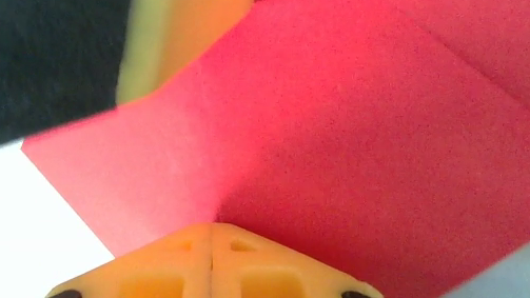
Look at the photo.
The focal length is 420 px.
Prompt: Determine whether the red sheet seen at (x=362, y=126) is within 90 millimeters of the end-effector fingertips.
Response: Yes.

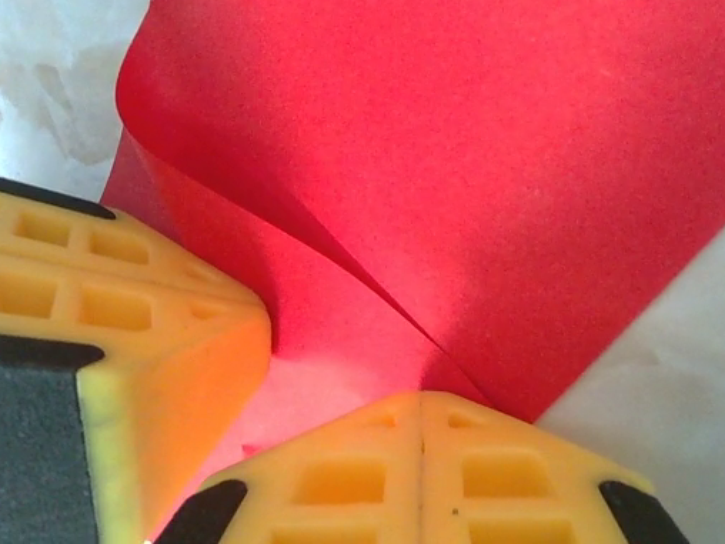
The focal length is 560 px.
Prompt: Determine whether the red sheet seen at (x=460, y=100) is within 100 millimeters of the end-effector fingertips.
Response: Yes.

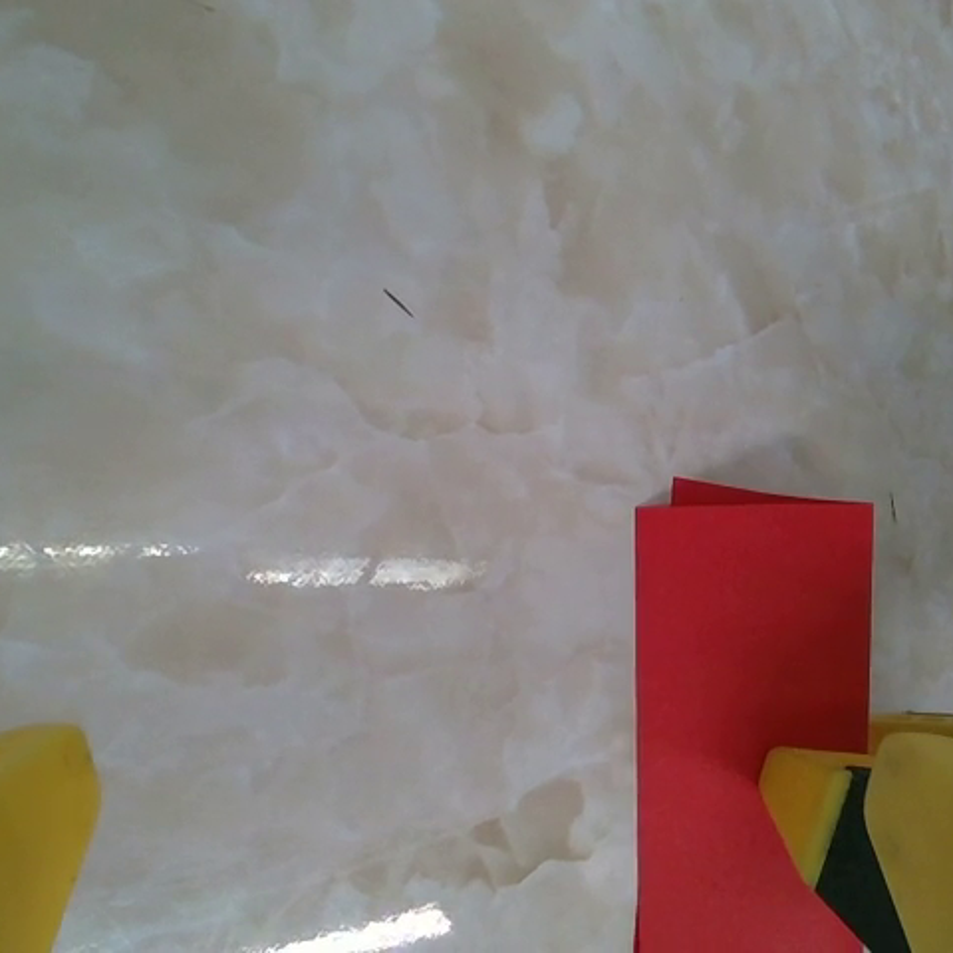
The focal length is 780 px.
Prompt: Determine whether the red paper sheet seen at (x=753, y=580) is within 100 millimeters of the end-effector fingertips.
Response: No.

